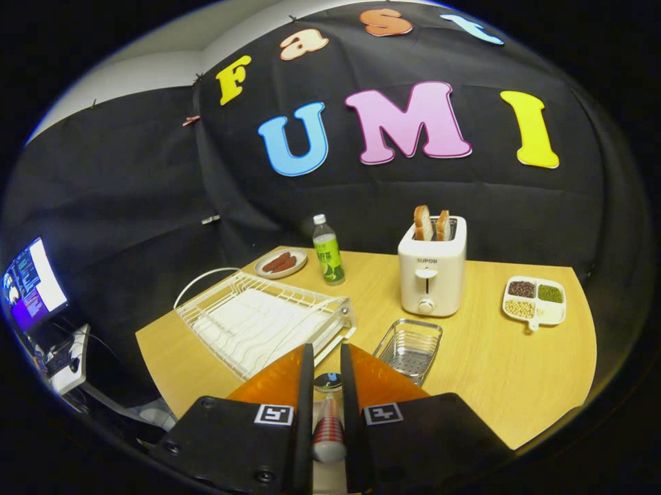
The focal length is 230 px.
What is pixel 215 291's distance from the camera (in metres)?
0.59

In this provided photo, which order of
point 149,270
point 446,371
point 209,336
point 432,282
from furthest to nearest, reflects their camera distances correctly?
point 149,270
point 209,336
point 432,282
point 446,371

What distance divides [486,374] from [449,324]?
0.489 feet

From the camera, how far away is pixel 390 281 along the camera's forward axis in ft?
1.88

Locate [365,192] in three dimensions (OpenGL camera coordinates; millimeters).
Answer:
(116, 210, -715)

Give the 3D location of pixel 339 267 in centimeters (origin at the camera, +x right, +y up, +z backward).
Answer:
(2.5, -6.2, -59.5)

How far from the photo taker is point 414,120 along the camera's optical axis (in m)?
0.52

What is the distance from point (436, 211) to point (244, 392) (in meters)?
0.69

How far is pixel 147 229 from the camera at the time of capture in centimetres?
82.1

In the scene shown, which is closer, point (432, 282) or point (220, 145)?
point (432, 282)

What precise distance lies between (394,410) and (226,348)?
0.46m

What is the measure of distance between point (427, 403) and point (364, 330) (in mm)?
376

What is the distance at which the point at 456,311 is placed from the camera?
39.3 centimetres

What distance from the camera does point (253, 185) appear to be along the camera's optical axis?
0.96m

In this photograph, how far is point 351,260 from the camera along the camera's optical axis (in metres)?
0.74

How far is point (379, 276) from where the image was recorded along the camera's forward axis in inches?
23.99

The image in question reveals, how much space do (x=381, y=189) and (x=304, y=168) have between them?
30.1 cm

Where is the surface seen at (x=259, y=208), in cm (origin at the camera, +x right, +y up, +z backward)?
(-34.0, 21.6, -103.1)

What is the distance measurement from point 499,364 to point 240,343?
501 millimetres

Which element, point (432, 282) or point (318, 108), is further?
point (318, 108)

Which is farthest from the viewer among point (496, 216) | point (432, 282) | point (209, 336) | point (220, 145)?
point (220, 145)

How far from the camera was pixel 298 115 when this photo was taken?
682 mm

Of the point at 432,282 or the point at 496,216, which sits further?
the point at 496,216
